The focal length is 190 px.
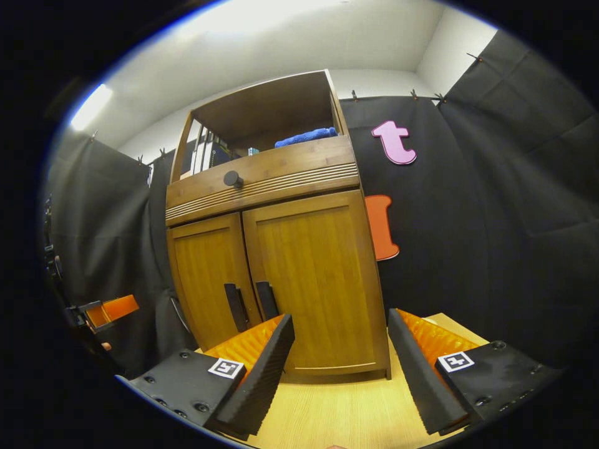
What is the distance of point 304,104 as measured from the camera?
0.59 meters

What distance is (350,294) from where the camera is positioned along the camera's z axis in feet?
1.18

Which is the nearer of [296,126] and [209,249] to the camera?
[209,249]

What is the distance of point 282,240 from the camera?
1.314 feet

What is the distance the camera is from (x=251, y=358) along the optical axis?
0.07 metres

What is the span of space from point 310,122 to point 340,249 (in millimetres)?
658

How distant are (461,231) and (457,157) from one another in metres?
0.45

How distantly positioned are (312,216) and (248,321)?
33.3 centimetres

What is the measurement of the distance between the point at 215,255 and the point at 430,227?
84.4cm

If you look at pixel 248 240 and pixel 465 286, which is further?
pixel 465 286

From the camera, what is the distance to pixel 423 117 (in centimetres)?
69.3

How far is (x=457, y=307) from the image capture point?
61.1cm

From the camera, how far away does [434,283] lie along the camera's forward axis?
0.68 meters

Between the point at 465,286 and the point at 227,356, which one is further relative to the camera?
the point at 465,286

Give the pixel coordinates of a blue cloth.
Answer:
[306,136]

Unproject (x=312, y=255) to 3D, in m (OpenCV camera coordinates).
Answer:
(0.027, 0.072, 0.384)

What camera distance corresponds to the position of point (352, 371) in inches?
13.32

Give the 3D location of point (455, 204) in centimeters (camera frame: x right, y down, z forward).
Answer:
(72.5, -13.3, 65.6)
